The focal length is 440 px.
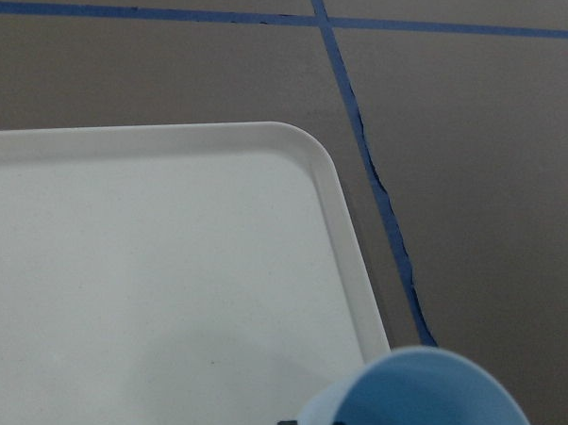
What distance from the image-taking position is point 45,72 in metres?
0.25

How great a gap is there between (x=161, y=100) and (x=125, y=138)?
38 mm

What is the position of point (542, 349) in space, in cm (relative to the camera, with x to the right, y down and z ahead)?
(15.2, 8.1, 25.9)

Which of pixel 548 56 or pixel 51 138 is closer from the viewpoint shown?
pixel 51 138

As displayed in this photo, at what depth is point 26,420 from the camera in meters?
0.18

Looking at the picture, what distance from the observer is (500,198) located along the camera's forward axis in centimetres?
30.0

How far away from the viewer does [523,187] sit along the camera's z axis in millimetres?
309

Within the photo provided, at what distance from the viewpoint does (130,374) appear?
0.647ft

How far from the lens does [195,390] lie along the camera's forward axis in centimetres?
20.1

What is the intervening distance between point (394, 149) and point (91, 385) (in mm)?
222

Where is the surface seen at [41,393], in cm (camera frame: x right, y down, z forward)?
(-10.3, 7.7, 18.5)

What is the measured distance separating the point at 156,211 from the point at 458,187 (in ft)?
0.64

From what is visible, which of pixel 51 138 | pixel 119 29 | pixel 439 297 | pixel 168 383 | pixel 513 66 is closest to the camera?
pixel 168 383

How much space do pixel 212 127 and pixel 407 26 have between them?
197mm

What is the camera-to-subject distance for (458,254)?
27.1cm

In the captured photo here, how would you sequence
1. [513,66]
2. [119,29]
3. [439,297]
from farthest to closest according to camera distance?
1. [513,66]
2. [119,29]
3. [439,297]

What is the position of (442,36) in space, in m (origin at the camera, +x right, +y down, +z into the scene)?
(0.129, -0.143, 0.356)

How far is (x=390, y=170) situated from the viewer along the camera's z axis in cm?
28.5

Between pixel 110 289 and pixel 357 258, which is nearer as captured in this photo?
pixel 110 289

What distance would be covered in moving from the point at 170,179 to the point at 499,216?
0.21 metres

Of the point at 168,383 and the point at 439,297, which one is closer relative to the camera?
the point at 168,383

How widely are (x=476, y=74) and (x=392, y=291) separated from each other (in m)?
0.20

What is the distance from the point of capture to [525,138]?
1.086 feet
